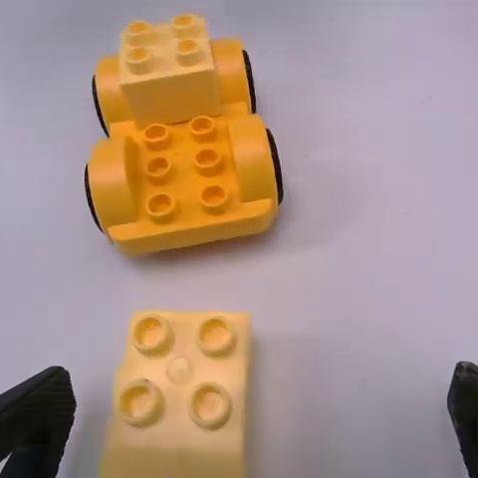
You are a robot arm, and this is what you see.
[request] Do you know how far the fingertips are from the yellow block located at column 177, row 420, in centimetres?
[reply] ~2.1 cm
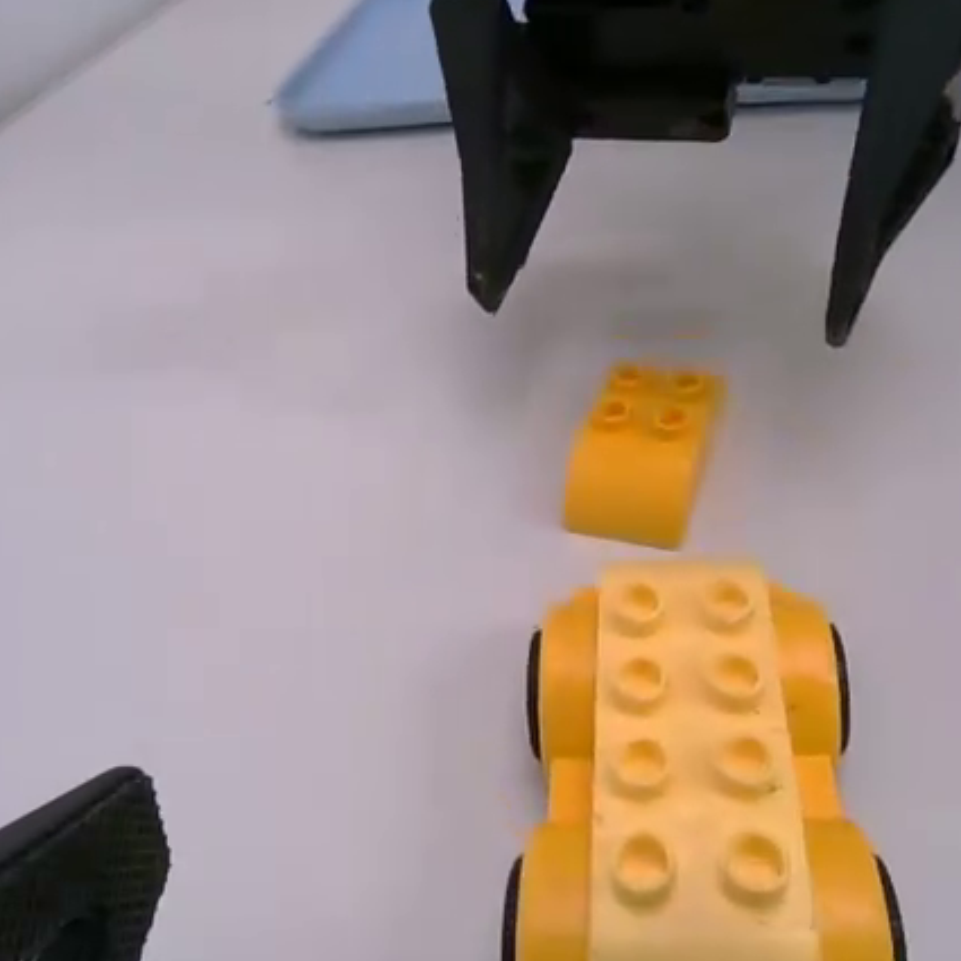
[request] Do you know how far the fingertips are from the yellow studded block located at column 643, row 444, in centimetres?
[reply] ~13.8 cm
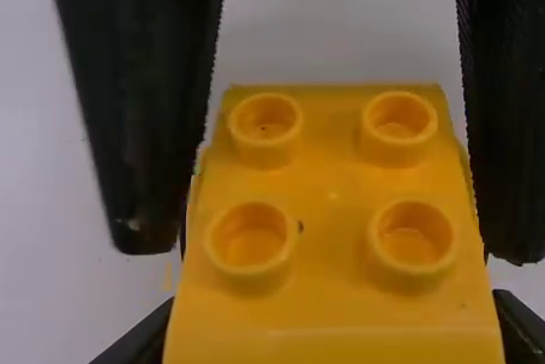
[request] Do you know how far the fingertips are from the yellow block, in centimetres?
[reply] ~4.9 cm
